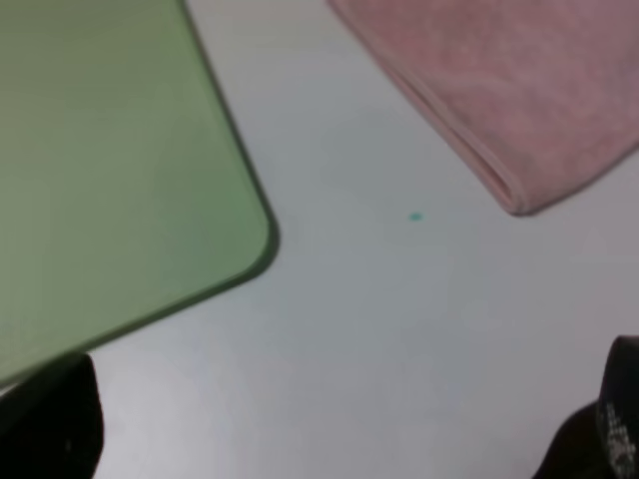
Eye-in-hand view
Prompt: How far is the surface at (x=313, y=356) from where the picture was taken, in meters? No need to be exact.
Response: It's 0.40 meters away.

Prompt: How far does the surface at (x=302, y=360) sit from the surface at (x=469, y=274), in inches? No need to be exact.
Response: Estimated: 5 inches.

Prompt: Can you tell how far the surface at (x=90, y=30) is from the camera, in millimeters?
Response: It's about 496 millimeters away.

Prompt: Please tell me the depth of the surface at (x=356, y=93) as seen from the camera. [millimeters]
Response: It's roughly 459 millimeters from the lens.

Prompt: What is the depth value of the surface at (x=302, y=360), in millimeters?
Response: 395 millimeters, roughly.

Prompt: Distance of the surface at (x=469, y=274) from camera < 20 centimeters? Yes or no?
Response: No.

